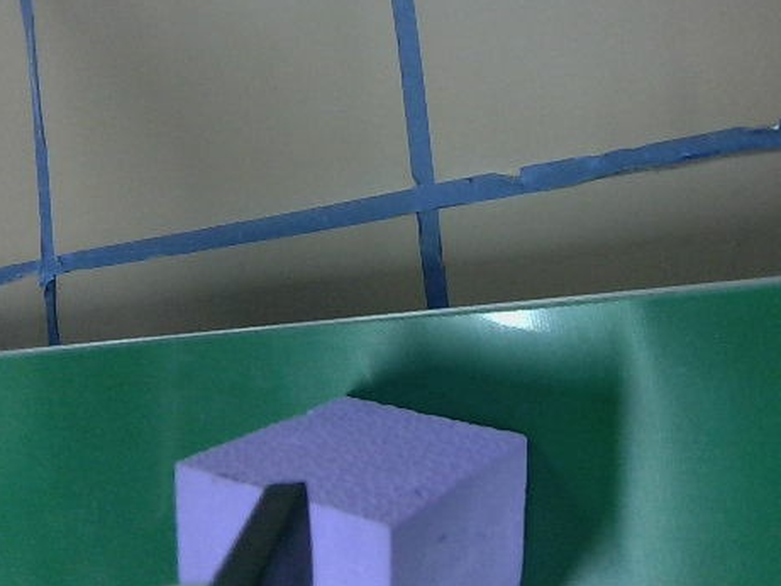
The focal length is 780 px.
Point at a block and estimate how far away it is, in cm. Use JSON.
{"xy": [417, 495], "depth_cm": 17.8}
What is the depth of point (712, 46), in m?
0.254
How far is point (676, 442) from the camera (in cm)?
19.0
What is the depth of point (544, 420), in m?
0.208
